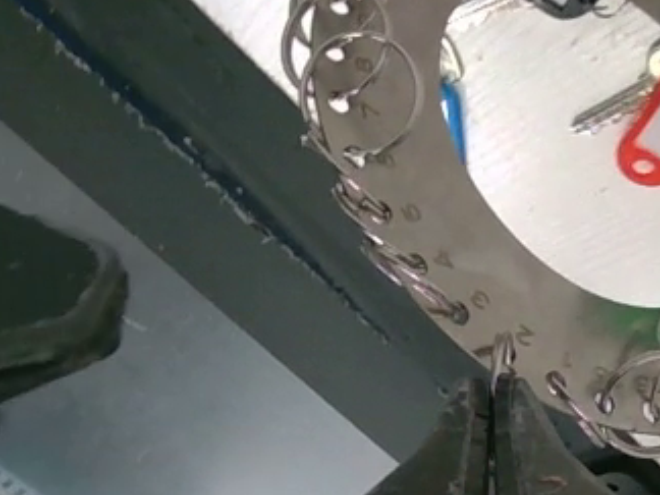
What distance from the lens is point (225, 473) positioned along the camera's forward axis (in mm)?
529

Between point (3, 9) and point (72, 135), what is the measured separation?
0.054 m

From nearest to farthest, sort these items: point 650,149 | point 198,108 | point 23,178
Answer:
point 650,149 → point 198,108 → point 23,178

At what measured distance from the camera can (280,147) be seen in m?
0.339

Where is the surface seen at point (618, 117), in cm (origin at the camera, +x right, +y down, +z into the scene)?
(9.0, -4.1, 26.6)

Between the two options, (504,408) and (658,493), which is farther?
(658,493)

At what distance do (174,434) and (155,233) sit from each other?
162 millimetres

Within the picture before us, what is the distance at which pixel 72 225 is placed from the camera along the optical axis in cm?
43.1

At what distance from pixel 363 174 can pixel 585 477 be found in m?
0.091

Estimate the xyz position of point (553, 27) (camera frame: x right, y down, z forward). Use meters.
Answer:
(0.067, -0.066, 0.258)

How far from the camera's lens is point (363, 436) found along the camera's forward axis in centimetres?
44.2

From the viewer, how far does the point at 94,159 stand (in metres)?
0.392

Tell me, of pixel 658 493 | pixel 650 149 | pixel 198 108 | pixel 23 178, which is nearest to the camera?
pixel 650 149

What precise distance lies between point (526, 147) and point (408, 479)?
0.210 metres

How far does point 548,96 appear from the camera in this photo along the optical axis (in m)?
0.273

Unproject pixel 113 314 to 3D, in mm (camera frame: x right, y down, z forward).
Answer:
(-22, 7, 99)

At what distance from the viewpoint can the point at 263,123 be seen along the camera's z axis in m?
0.335

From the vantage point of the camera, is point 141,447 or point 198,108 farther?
point 141,447

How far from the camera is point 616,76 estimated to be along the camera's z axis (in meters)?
0.258

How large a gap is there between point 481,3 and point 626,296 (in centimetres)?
11.9

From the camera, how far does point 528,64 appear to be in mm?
270

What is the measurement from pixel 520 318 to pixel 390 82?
0.176ft
